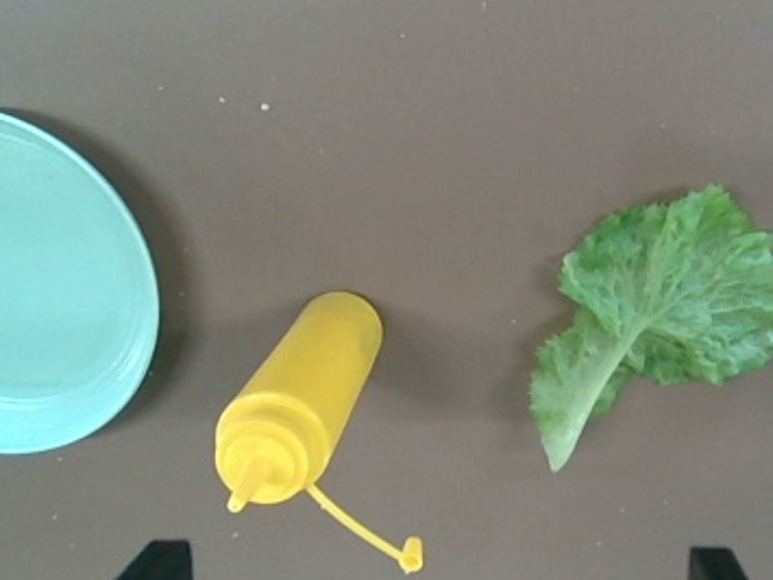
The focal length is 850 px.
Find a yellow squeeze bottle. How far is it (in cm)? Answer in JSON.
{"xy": [284, 428], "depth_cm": 33.0}
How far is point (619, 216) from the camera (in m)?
0.452
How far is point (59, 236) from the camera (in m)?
0.460
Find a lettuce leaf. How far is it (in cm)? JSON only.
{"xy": [676, 286], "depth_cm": 44.8}
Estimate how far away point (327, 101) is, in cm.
43.9
